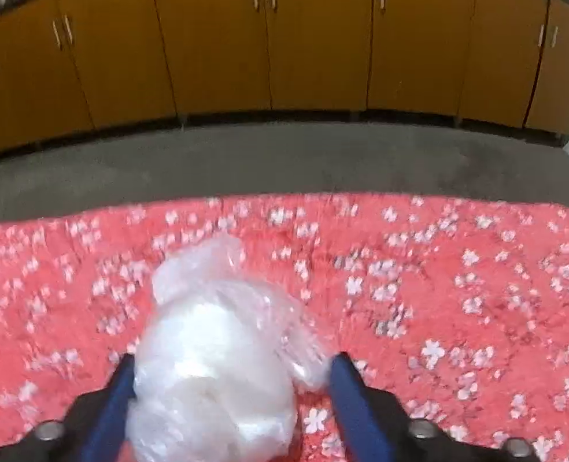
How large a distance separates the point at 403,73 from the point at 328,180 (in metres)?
0.59

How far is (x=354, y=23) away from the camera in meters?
1.11

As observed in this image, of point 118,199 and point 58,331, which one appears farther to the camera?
point 118,199

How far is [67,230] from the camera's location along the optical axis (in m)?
0.20

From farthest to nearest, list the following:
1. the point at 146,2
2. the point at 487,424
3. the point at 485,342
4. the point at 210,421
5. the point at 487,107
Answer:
the point at 487,107 → the point at 146,2 → the point at 485,342 → the point at 487,424 → the point at 210,421

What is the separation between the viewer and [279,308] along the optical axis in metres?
0.10

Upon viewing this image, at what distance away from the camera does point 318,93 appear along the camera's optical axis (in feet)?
4.31

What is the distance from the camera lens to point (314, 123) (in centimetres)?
139.1

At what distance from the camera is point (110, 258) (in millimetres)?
184

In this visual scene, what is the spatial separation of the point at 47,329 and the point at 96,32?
1337 millimetres

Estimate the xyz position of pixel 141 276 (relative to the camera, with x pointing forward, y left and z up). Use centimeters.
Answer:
(17.4, 7.5, -2.3)

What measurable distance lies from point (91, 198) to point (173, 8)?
743 millimetres

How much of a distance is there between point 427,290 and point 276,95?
4.189 ft

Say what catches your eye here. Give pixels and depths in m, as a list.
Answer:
- cloth (528,301): 0.158 m
- white translucent plastic bag (215,405): 0.078 m

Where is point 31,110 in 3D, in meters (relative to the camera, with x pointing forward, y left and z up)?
(1.214, 1.081, 0.577)

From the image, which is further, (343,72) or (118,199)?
(343,72)

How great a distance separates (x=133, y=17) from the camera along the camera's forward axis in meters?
1.04

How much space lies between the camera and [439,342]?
0.14m
